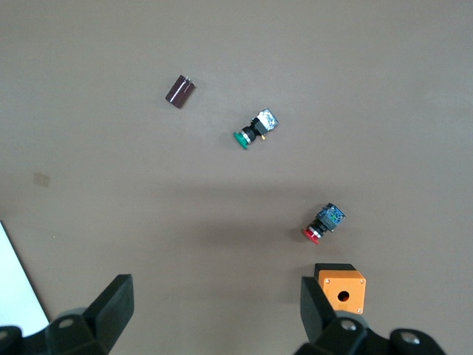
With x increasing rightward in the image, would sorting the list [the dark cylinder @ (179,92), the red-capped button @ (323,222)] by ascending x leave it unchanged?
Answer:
yes
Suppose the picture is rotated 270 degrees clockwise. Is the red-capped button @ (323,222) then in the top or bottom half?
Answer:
top
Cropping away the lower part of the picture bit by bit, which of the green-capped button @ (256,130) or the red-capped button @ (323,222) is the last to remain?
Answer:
the green-capped button
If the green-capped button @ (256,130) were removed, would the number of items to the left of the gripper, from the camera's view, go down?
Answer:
no
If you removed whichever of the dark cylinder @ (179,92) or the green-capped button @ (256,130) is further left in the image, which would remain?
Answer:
the green-capped button
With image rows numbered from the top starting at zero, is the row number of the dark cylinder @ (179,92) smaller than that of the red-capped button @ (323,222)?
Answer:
yes
